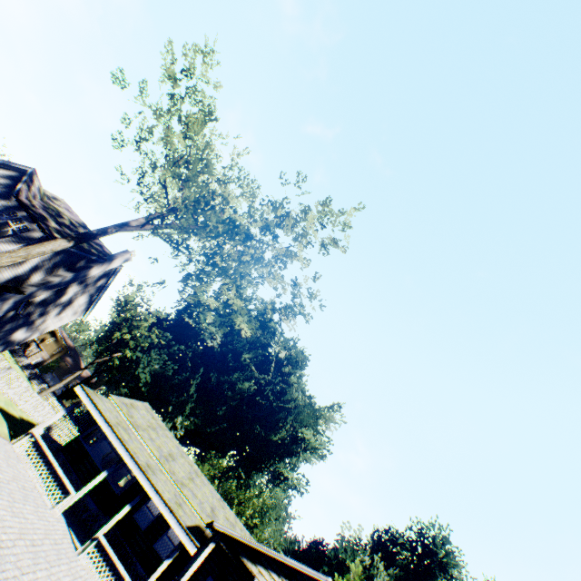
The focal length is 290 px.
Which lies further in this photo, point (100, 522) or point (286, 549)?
point (286, 549)

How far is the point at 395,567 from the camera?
38.8m

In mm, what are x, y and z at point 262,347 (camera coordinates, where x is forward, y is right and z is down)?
(49062, -4676, 9583)

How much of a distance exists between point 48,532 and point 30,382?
39502mm

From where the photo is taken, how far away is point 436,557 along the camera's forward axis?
3972 centimetres

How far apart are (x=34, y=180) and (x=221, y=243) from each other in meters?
16.3

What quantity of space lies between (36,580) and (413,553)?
52697 millimetres

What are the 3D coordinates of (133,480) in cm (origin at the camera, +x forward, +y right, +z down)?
(1795, -968, 1175)

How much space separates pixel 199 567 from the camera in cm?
1573

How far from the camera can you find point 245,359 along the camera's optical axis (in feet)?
158

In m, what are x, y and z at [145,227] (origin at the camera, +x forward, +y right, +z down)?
(16.86, -8.40, -3.66)

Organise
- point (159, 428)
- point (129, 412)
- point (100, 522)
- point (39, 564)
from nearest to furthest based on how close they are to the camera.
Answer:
point (39, 564) → point (100, 522) → point (129, 412) → point (159, 428)

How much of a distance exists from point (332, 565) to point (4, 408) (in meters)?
47.1

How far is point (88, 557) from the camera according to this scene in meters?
13.5

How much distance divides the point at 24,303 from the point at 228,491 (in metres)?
64.8

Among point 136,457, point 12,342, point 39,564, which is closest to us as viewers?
point 39,564

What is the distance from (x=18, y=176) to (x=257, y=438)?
151ft

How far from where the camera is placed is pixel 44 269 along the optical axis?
22.3 meters

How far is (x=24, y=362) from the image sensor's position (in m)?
41.8

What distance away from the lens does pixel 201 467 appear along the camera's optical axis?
223 feet

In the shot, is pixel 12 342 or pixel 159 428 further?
pixel 12 342

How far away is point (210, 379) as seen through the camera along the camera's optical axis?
163ft
